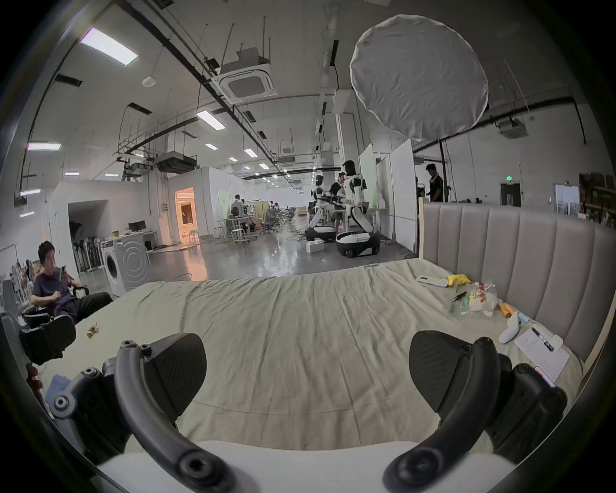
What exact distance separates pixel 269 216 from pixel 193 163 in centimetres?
396.3

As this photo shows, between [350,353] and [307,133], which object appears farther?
[307,133]

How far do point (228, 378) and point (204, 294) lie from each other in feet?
1.93

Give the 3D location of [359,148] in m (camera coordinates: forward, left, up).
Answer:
(5.481, -1.734, 3.348)

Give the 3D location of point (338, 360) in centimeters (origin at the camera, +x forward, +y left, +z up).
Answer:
(38.9, -7.4, -27.9)

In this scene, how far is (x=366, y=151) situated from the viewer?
3704 millimetres

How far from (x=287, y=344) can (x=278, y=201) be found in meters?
7.03

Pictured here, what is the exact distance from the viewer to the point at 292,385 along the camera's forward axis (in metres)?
0.32

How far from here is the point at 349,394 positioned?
285mm

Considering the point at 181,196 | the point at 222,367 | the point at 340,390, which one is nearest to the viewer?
the point at 340,390

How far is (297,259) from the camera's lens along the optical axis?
3.21 meters

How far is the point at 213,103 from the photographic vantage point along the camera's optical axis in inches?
131.10

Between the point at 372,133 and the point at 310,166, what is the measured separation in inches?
115.10

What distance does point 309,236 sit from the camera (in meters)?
4.05

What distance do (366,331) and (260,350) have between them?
308 millimetres

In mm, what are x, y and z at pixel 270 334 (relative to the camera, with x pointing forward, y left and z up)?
(510, 116, -270)

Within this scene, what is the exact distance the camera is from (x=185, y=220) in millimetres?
6453

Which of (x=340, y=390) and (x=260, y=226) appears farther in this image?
(x=260, y=226)

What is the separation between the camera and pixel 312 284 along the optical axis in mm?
859

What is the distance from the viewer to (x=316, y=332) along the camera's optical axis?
507 mm

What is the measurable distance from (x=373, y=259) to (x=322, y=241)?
4.051 ft

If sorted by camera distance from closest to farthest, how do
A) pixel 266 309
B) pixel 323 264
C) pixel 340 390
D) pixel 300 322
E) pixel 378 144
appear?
pixel 340 390 < pixel 300 322 < pixel 266 309 < pixel 323 264 < pixel 378 144

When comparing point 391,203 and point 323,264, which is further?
point 391,203
